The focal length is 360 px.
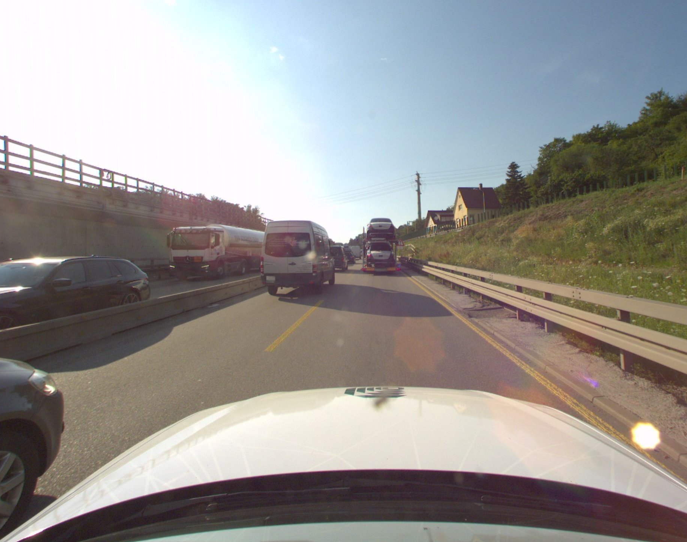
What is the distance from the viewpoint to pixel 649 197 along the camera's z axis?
20.1 m

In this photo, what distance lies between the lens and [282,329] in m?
7.42

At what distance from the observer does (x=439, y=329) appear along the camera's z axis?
275 inches

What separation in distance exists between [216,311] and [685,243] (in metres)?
17.2

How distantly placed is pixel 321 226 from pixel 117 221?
16.0m

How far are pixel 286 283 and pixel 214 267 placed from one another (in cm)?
1065

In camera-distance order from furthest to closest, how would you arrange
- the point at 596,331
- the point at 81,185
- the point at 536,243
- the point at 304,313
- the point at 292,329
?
the point at 536,243
the point at 81,185
the point at 304,313
the point at 292,329
the point at 596,331

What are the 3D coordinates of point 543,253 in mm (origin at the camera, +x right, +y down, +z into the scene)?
(12827, -1065, 22363)

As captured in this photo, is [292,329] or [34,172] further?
[34,172]

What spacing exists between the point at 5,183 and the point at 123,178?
7.40 m

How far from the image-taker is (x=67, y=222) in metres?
20.5

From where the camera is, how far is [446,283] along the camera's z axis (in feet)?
54.3

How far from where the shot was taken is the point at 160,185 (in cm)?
2690

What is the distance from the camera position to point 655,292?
8.42 meters

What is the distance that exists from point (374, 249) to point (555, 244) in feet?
36.5

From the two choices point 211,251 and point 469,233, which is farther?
point 469,233

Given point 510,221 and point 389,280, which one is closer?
point 389,280

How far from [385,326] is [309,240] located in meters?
5.27

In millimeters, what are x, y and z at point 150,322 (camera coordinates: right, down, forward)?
(-4259, 1127, 8519)

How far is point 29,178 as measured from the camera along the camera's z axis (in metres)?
17.1

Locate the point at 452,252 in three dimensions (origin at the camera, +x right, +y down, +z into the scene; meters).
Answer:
(8.78, -1.49, 28.52)

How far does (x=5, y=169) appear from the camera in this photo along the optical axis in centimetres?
1595

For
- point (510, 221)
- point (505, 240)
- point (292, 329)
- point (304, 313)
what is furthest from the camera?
point (510, 221)
